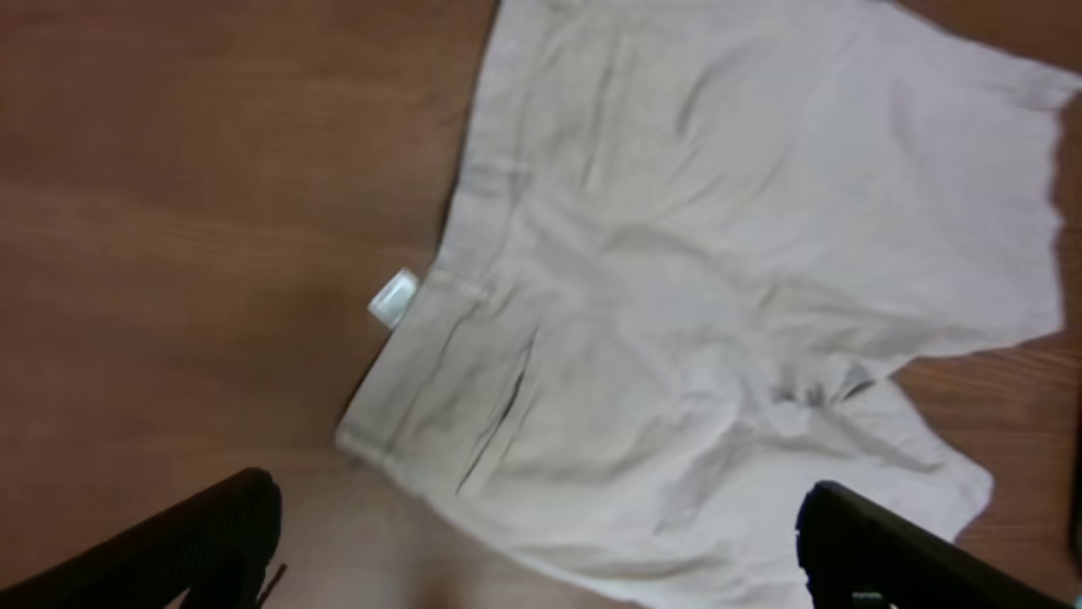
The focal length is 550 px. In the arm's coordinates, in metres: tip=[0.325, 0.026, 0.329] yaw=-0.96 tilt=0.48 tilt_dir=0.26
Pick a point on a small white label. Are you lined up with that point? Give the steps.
Small white label: pixel (389, 305)
Going straight down, the gripper lands at: (464, 345)
Error right in the picture ≈ -0.057 m
Error up in the picture ≈ 0.030 m
Picture right, in the arm's axes = (cos(yaw), sin(yaw)) = (cos(-0.96), sin(-0.96)) = (0.574, -0.819)
Picture up, in the arm's axes = (-sin(yaw), cos(yaw)) = (0.819, 0.574)
Move = error right × picture right + error up × picture up = -0.057 × (0.574, -0.819) + 0.030 × (0.819, 0.574) = (-0.008, 0.064) m
Target = tip + move = (0.325, 0.026) + (-0.008, 0.064) = (0.317, 0.090) m
Length of the move = √((-0.008)² + 0.064²) = 0.064 m
Lined up (within 0.02 m)? 0.064 ≥ 0.02, so no
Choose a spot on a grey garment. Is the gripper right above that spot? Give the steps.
Grey garment: pixel (753, 222)
Going straight down, the gripper lands at: (464, 345)
Error right in the picture ≈ 0.242 m
Error up in the picture ≈ 0.104 m
Picture right, in the arm's axes = (cos(yaw), sin(yaw)) = (cos(-0.96), sin(-0.96)) = (0.574, -0.819)
Picture up, in the arm's axes = (-sin(yaw), cos(yaw)) = (0.819, 0.574)
Move = error right × picture right + error up × picture up = 0.242 × (0.574, -0.819) + 0.104 × (0.819, 0.574) = (0.224, -0.139) m
Target = tip + move = (0.325, 0.026) + (0.224, -0.139) = (0.549, -0.113) m
Length of the move = √(0.224² + (-0.139)²) = 0.264 m
Lined up (within 0.02 m)? 0.264 ≥ 0.02, so no
